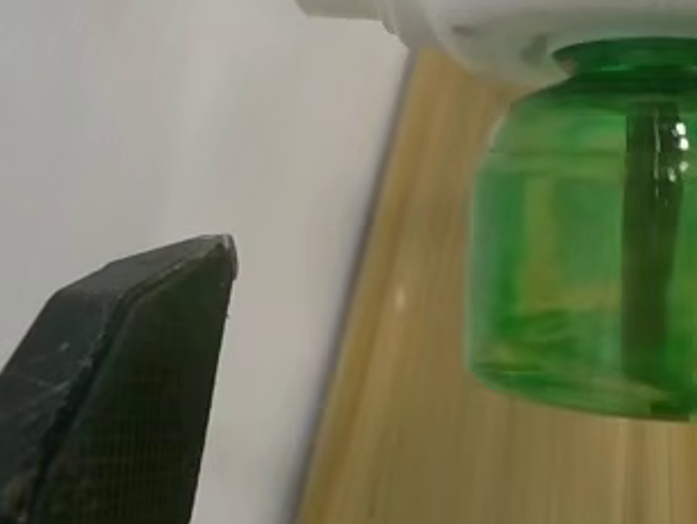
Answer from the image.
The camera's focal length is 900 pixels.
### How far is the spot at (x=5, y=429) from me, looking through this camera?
0.068 m

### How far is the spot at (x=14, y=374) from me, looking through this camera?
0.073 m

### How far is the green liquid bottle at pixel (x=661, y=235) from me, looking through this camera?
0.080 m

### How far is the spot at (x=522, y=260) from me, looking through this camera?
0.089 m

